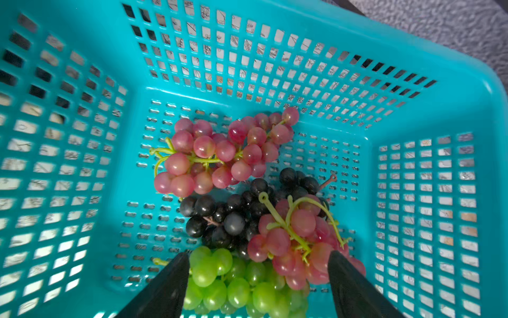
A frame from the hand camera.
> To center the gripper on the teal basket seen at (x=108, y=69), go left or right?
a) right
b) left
b) left
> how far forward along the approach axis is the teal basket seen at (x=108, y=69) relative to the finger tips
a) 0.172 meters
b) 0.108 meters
b) 0.108 meters
